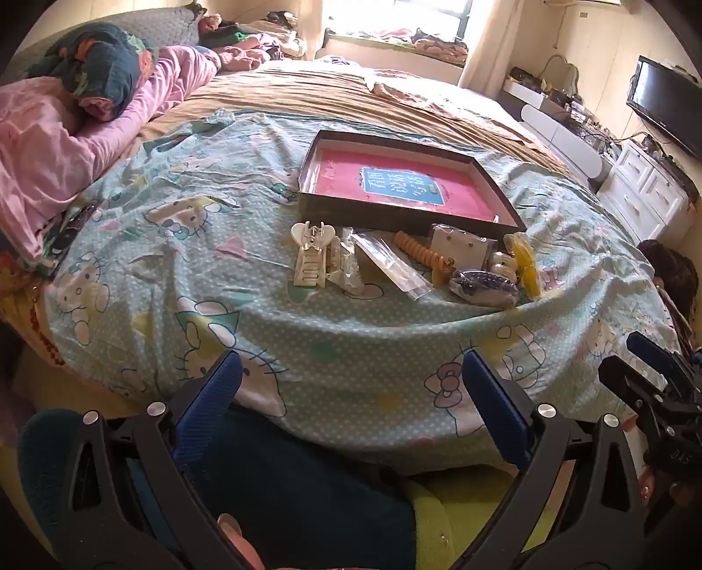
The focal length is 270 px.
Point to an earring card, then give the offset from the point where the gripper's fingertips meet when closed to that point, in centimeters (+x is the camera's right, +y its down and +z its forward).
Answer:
(458, 250), offset (11.9, -6.8, 15.0)

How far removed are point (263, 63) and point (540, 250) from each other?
179.3 centimetres

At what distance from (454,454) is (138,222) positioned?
431 millimetres

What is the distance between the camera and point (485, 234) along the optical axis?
314 mm

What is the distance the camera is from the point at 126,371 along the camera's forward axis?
17.9cm

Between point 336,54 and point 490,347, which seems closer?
point 490,347

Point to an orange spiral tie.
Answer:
(423, 254)

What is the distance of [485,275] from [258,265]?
0.227 m

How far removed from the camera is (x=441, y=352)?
0.218 m

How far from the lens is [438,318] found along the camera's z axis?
23.9 cm

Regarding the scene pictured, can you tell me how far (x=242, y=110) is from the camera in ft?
1.871

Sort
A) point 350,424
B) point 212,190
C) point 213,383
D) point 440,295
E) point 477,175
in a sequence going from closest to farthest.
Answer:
point 213,383, point 350,424, point 440,295, point 212,190, point 477,175

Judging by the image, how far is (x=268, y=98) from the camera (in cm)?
67.1

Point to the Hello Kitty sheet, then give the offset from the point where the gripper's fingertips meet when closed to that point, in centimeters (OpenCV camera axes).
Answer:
[175,263], offset (-17.6, -5.2, 10.1)

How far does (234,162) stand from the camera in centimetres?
39.1

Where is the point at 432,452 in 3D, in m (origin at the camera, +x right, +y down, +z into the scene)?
(0.069, 0.145, 0.186)

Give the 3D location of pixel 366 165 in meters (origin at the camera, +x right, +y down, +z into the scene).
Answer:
(0.026, -0.192, 0.421)

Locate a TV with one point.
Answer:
(667, 101)

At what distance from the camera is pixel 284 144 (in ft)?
1.393

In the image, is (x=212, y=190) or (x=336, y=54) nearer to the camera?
(x=212, y=190)

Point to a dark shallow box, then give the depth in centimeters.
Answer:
(307, 206), 29.0 centimeters

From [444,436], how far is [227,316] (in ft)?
0.686
